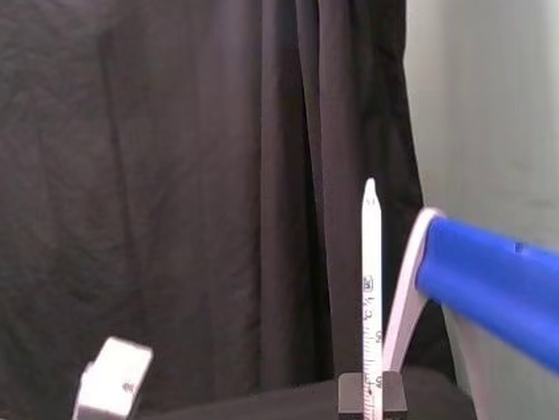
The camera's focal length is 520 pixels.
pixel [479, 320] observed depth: 38.2 cm
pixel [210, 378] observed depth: 122.2 cm
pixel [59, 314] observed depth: 129.3 cm
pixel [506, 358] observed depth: 103.4 cm
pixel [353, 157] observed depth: 88.5 cm
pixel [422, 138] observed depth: 127.6 cm
